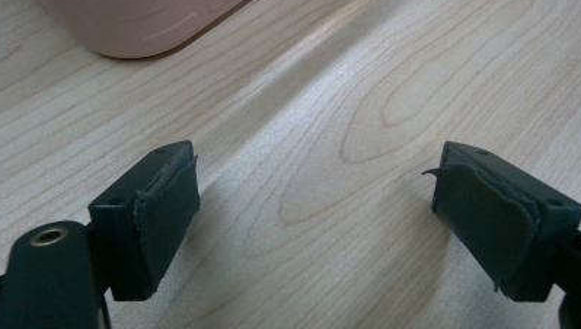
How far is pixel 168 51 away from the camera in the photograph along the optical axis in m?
0.13

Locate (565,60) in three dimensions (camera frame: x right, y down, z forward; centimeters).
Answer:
(11.8, -4.5, 13.3)

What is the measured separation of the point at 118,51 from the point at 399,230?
0.12 meters

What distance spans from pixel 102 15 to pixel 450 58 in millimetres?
136

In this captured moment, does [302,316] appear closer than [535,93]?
Yes

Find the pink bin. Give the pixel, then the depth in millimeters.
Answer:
[136,21], 113 millimeters

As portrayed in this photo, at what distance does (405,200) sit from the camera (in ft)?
0.35

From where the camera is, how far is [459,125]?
0.394 ft

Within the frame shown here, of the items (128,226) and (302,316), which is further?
(302,316)

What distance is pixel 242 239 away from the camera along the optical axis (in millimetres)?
102

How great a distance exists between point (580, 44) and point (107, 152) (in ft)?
0.66

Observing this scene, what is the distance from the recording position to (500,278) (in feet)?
0.23

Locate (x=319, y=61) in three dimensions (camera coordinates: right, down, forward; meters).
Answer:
(0.012, -0.043, 0.132)

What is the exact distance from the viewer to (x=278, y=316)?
92 millimetres

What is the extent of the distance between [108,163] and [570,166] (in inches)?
6.58

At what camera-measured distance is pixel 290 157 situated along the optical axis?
0.373 ft

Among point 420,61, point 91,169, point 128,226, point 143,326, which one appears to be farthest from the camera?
point 420,61

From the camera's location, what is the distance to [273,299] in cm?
9.4
